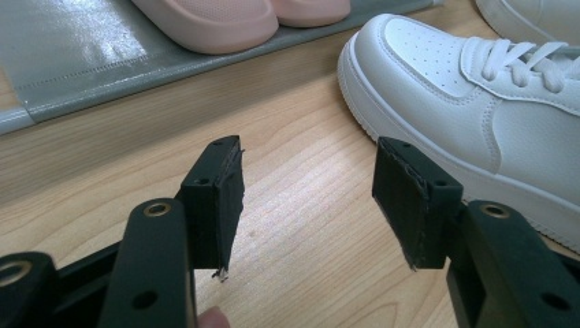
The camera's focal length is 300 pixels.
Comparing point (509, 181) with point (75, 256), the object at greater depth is point (509, 181).
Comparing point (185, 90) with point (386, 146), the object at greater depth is point (185, 90).
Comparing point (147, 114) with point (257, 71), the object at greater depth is point (257, 71).
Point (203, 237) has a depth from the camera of 8.2cm.
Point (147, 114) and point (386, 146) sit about 15.5cm from each other.
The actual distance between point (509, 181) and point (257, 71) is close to 18.8cm.
